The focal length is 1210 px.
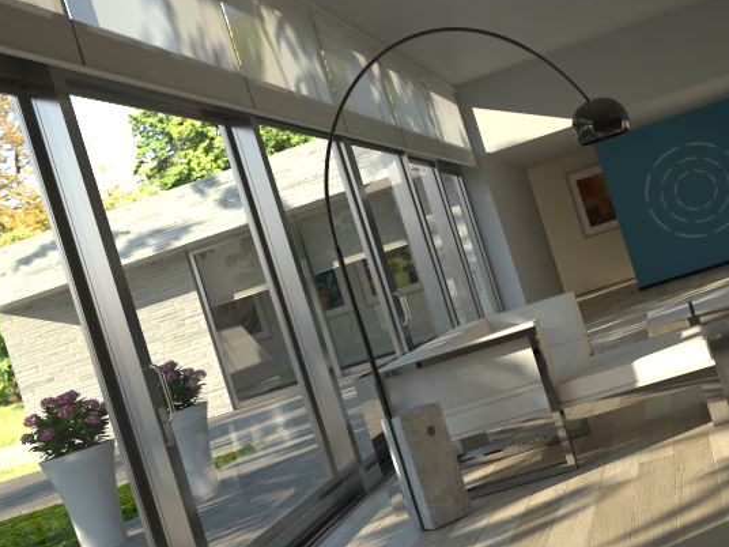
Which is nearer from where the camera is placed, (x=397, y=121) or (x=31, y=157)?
(x=31, y=157)

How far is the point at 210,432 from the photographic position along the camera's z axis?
502cm

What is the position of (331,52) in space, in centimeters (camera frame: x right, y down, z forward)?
(-23, -155, 846)

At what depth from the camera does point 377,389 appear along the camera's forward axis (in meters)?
5.32

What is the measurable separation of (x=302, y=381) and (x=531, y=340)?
1563 millimetres

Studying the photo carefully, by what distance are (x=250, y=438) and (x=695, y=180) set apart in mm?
12346

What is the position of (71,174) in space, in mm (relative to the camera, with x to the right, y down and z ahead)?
(-1073, -364, 4541)

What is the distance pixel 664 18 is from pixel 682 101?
1714 millimetres

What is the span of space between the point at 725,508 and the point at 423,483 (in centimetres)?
145

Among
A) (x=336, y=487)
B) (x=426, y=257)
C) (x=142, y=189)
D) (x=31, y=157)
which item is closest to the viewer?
(x=31, y=157)

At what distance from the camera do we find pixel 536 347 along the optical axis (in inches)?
202

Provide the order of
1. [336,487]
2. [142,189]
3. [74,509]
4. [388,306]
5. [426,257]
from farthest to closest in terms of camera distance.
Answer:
[426,257]
[388,306]
[336,487]
[142,189]
[74,509]

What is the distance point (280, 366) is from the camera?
6043 millimetres

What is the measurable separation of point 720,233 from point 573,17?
5.89 metres

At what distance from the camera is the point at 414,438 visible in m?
4.85

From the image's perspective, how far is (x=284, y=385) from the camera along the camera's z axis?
19.7 ft

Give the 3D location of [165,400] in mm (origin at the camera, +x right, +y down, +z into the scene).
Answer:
(-759, 486, 4716)

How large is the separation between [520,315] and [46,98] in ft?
11.5

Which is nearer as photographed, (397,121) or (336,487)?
(336,487)

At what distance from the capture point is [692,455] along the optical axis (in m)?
4.64

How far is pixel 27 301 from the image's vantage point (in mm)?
4174

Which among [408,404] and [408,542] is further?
[408,404]

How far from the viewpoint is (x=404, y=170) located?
997 centimetres
